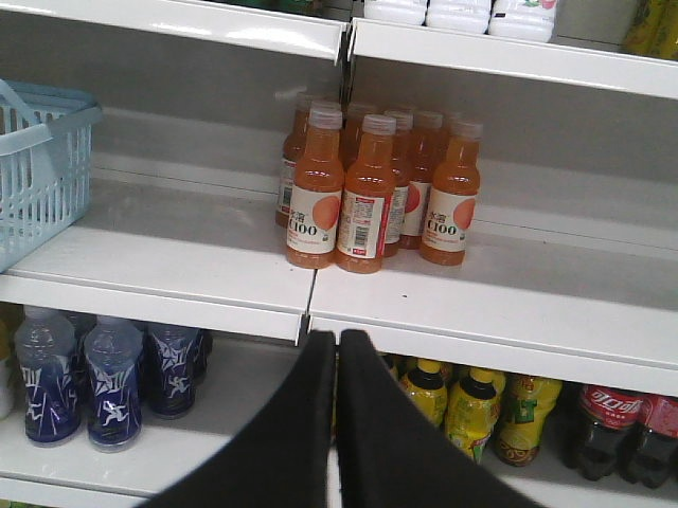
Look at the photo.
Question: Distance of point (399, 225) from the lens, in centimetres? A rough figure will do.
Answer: 73 cm.

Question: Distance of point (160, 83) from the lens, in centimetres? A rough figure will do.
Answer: 82 cm.

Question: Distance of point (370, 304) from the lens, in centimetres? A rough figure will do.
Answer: 60 cm.

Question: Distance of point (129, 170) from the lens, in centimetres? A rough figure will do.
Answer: 87 cm.

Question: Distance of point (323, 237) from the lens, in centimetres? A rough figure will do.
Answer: 65 cm.

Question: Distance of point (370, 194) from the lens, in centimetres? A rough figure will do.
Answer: 63 cm.

